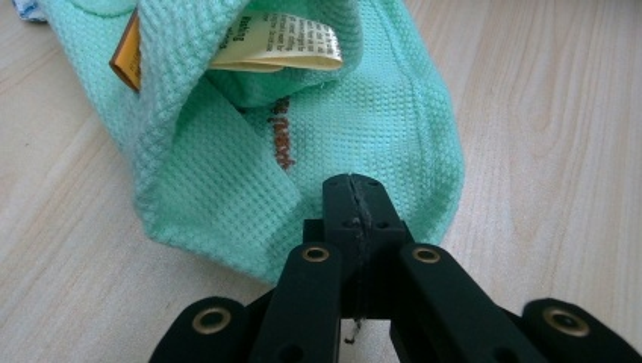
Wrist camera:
Operator: What's nearer the camera in this picture, the green cloth at <229, 152> or the paper care label at <279, 46>?
Options: the paper care label | the green cloth
Robot: the paper care label
Operator: How much farther from the viewer is the spot at <461, 20> than the spot at <485, 223>?
Options: 3.9 centimetres | 2.1 centimetres | 1.2 centimetres | 0.6 centimetres
Robot: 3.9 centimetres
Operator: How far does the spot at <589, 263> lie from the point of view of this shot?
Options: 6.6 centimetres | 12.2 centimetres
Robot: 12.2 centimetres
Operator: Tell me how far into the scene the spot at <483, 37> sits, measured from the camera.
Options: 7.6 centimetres | 15.9 centimetres | 3.6 centimetres | 1.7 centimetres
Robot: 15.9 centimetres
Operator: Does the spot at <180, 170> appear closer to the camera than the spot at <536, 297> in this picture?
Options: Yes | No
Robot: Yes
Operator: What's the camera's distance to the spot at <173, 194>?
Options: 8.0 centimetres | 3.9 centimetres
Robot: 8.0 centimetres
